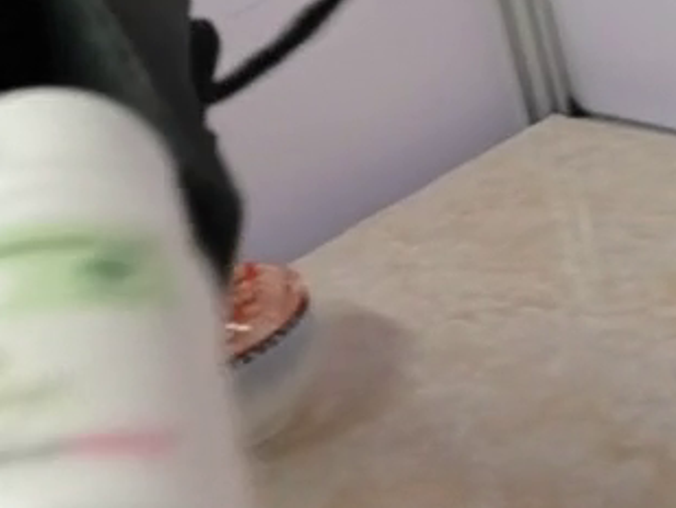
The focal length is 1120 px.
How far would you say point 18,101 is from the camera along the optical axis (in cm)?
9.7

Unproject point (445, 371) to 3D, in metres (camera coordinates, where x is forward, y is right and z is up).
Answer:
(0.639, 0.062, -0.067)

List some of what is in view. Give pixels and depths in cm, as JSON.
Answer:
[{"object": "bottle", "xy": [60, 386], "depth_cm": 7.4}, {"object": "small dish", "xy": [257, 309], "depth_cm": 65.9}]

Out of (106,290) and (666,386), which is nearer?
(106,290)

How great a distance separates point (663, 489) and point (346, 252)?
15.10 inches

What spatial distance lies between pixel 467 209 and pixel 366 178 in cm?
12.3

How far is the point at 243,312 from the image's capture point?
664 mm

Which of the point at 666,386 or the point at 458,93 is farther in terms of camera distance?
the point at 458,93

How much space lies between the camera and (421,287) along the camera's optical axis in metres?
0.74

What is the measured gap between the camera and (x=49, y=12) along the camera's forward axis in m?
0.16

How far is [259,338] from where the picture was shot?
2.115ft

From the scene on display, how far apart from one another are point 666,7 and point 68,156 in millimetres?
809

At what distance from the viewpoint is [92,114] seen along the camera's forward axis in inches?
3.81

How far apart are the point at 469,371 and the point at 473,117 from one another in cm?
39.3

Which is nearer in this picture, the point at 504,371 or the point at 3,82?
the point at 3,82

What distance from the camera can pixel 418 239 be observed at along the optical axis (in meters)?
0.81

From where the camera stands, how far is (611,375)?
58.0 centimetres

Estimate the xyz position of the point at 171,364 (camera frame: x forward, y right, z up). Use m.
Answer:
(0.079, -0.012, -0.008)
